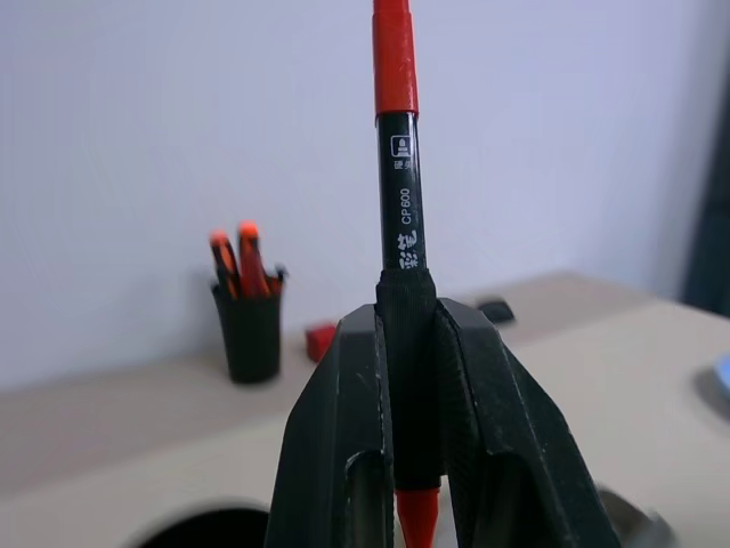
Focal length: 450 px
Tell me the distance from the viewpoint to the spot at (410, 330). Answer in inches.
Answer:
3.7
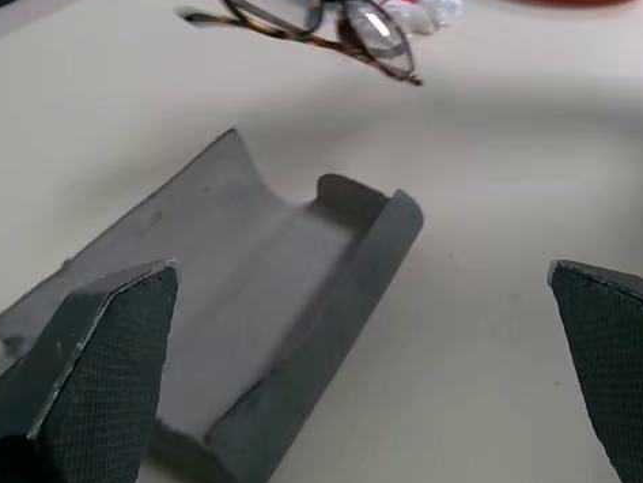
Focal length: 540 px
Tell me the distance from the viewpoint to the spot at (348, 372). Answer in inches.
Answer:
8.8
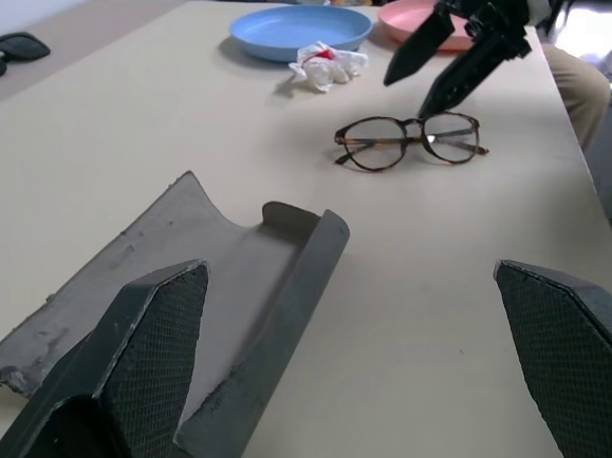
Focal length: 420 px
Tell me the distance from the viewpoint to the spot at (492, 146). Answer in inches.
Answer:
14.1
